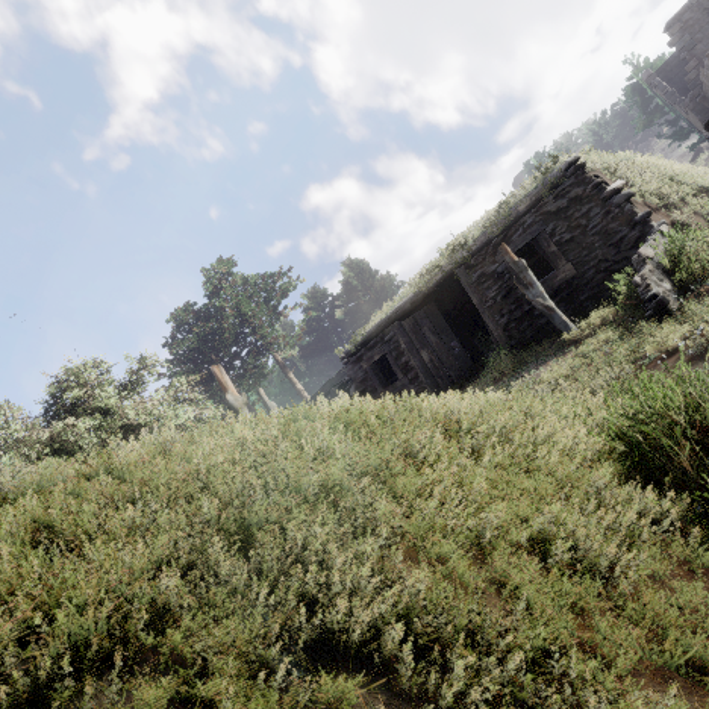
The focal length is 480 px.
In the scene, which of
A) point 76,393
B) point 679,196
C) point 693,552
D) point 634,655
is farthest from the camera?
point 76,393

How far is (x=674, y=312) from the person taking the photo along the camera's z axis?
21.7 ft

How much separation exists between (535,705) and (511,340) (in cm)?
1031

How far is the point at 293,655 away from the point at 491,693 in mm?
718

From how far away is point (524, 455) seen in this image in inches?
127

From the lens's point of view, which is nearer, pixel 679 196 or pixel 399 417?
pixel 399 417

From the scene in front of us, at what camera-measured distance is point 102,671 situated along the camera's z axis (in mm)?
1652

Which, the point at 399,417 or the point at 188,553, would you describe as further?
the point at 399,417

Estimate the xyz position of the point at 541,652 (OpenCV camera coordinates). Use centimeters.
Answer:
(77, 122, 202)

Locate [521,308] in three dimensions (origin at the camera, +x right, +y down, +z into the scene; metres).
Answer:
(3.83, -1.05, 11.13)

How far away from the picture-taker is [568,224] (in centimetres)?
999

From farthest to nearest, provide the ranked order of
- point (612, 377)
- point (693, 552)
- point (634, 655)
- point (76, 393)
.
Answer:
point (76, 393) > point (612, 377) > point (693, 552) > point (634, 655)

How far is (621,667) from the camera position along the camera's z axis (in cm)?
191

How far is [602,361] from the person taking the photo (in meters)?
6.56

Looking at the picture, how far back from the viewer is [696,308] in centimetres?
587

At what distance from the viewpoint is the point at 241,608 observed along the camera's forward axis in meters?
1.88

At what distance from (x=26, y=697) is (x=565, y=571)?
2283 mm

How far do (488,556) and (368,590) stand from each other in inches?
26.1

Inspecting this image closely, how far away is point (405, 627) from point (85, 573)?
1194 mm

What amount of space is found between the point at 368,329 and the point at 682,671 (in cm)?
1269

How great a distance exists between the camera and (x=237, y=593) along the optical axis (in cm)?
200

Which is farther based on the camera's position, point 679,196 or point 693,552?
point 679,196

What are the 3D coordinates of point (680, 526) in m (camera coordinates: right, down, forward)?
(1.83, 0.96, 2.75)
